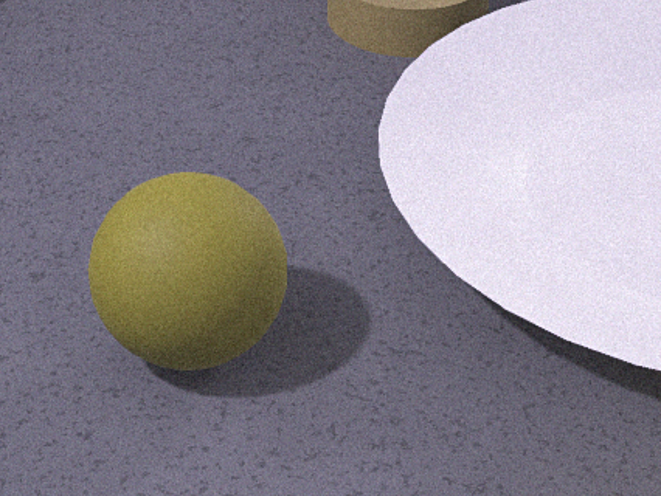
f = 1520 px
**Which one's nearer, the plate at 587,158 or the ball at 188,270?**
the ball

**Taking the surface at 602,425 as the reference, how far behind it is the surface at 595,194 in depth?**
0.074 m

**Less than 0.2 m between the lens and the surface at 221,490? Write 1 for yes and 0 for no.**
0

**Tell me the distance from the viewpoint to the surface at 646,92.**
0.508 m

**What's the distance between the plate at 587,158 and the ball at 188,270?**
0.160 m

